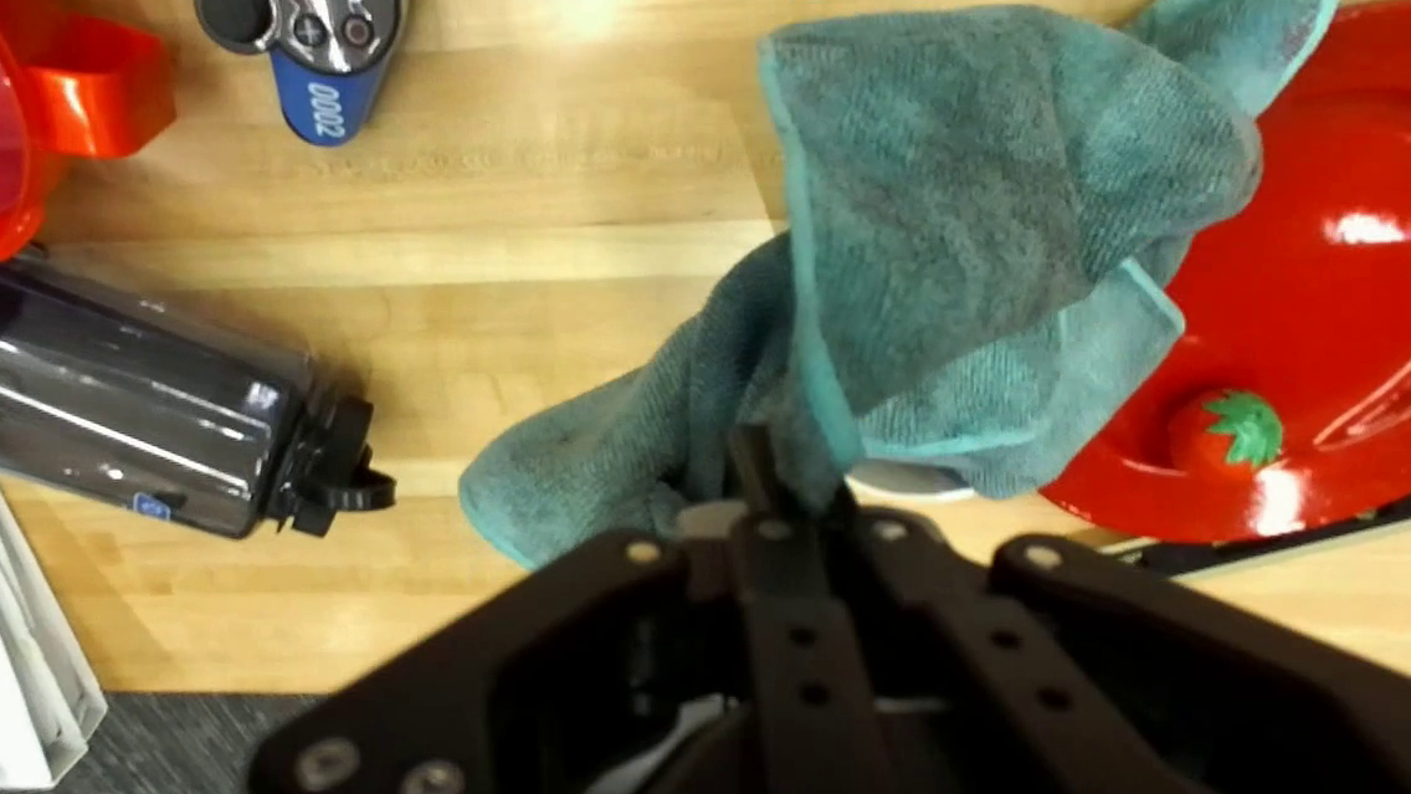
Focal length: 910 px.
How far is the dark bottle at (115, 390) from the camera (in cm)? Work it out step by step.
True size ≈ 8.8 cm
Endpoints: (86, 495), (142, 299)
Size in pixels = √((142 - 86)² + (495 - 299)²) = 204 px
Depth = focal length · true size / size in pixels = 910 · 8.8 / 204 = 39.3 cm
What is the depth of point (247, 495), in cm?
39.7
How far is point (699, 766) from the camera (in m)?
0.086
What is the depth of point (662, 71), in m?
0.363
